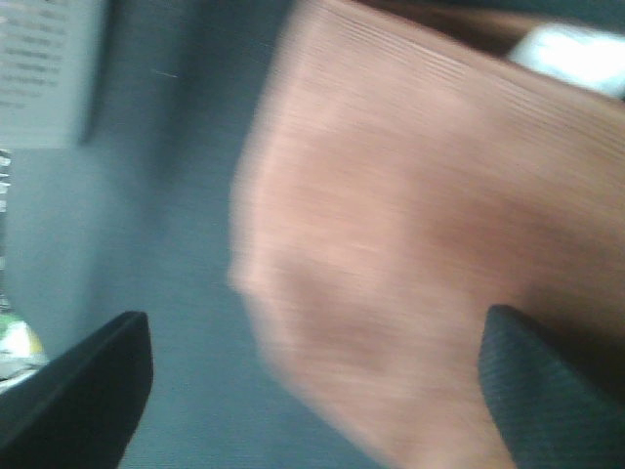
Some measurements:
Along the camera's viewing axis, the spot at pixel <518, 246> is 5.4in out.
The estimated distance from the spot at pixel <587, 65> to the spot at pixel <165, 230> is 9.2in.
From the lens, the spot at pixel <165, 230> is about 11.5in away.
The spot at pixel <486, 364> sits 4.6in from the camera.
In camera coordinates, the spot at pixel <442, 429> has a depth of 6.4in.
